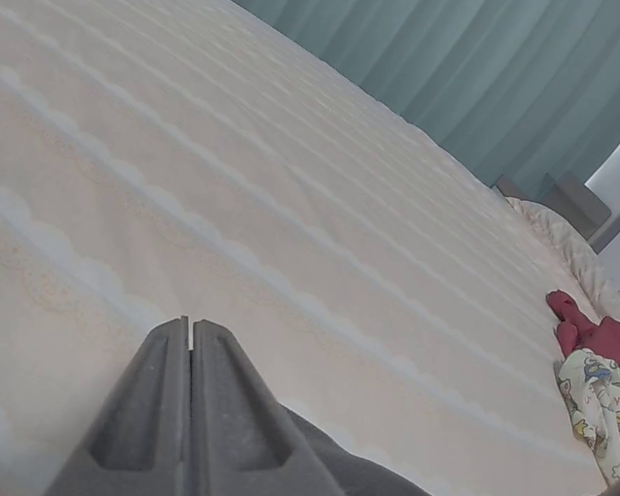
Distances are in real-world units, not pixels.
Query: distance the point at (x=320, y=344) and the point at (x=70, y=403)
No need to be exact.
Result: 6 inches
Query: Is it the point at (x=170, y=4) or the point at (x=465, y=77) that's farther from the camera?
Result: The point at (x=465, y=77)
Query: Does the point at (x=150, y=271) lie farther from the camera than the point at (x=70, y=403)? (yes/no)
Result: Yes
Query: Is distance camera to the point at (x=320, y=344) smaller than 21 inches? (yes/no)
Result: Yes
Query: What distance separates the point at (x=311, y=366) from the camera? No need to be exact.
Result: 8 inches
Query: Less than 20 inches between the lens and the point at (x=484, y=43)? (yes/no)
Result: No
